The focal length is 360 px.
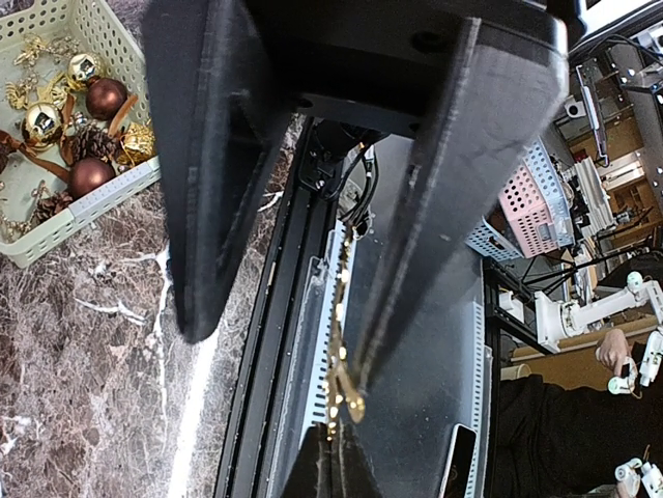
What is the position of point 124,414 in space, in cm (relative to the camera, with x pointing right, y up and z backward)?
(-18.0, -14.8, -26.5)

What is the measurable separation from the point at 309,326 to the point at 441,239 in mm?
371

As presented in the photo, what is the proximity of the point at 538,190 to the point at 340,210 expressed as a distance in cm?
36.9

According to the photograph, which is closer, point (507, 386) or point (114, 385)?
point (114, 385)

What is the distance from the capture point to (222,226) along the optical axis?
83 millimetres

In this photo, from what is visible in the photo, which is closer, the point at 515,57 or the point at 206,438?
the point at 515,57

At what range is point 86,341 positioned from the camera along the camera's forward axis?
0.265 m

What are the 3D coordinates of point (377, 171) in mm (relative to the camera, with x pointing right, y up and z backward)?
(91, 131, -579)

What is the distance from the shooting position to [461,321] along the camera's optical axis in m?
0.632

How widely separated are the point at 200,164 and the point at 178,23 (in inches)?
1.15

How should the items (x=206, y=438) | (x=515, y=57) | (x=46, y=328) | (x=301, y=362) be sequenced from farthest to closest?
(x=301, y=362) → (x=206, y=438) → (x=46, y=328) → (x=515, y=57)

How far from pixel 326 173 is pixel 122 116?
28.5 cm

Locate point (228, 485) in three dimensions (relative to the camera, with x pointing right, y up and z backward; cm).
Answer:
(-9.5, -23.6, -29.7)

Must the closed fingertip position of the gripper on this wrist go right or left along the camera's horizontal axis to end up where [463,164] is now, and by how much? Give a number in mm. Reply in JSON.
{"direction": "right", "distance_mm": 22}

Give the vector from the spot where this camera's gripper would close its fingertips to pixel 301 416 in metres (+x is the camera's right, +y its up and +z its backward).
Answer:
(-0.026, -0.133, -0.280)

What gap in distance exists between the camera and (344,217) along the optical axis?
51.3cm

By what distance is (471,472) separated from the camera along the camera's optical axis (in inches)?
20.51

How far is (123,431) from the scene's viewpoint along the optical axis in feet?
0.848

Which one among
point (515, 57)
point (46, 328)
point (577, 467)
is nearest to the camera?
point (515, 57)

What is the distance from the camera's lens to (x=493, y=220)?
0.633 meters

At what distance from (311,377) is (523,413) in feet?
2.246

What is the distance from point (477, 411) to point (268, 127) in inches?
26.35

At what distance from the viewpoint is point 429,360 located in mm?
539

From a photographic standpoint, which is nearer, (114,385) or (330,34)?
(330,34)

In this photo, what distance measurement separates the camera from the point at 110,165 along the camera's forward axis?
0.302m

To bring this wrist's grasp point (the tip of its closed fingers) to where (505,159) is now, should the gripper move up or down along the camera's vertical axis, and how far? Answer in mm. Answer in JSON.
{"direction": "up", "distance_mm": 70}

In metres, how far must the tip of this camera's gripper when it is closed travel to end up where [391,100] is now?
0.099
